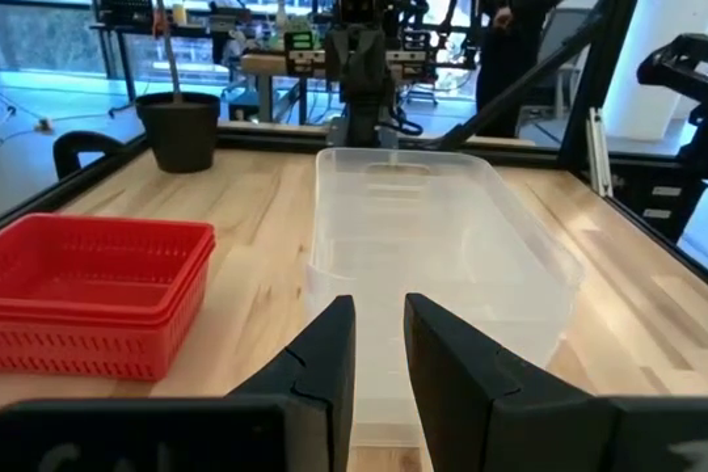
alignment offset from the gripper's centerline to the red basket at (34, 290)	25.6 cm left, then 9.7 cm down.
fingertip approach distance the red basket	20.6 cm.
